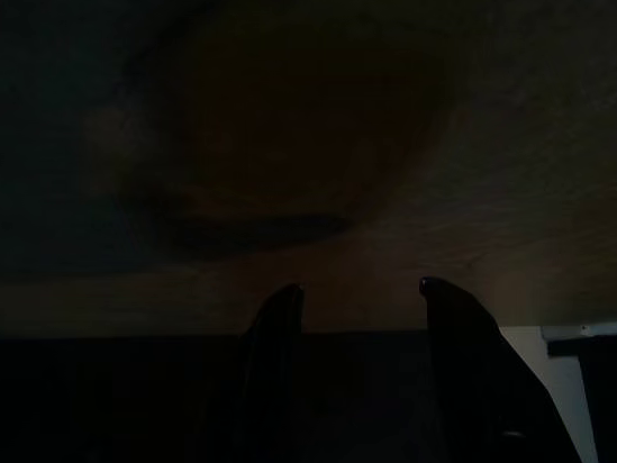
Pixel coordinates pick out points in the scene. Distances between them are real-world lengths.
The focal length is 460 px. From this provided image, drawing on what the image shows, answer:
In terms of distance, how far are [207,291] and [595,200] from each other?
0.452 feet

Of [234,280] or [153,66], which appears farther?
[234,280]

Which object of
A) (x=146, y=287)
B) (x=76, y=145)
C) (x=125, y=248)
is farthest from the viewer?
(x=146, y=287)

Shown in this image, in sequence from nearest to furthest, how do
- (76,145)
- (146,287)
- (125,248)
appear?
(76,145) < (125,248) < (146,287)

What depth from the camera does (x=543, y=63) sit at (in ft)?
0.194

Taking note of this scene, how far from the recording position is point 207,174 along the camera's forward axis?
0.288ft

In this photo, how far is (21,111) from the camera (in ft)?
0.214

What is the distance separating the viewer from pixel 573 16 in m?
0.052

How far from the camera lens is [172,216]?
0.331 feet

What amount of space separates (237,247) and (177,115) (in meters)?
0.062

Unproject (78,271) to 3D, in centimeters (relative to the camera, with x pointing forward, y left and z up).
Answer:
(14.6, 7.3, -1.3)

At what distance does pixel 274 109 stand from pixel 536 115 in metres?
0.041

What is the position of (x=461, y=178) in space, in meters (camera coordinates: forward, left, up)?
(0.087, -0.030, 0.010)

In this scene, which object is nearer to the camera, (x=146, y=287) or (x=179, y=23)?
(x=179, y=23)

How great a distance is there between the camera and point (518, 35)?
54 mm

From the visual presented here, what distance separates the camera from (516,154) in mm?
82

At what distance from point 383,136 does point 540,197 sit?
0.171 ft

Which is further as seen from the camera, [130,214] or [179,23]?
[130,214]

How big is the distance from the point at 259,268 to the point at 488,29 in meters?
0.111

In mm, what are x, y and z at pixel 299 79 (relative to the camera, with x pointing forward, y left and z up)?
(62, 1, 21)

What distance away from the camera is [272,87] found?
0.208ft

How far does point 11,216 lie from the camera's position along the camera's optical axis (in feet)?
0.342
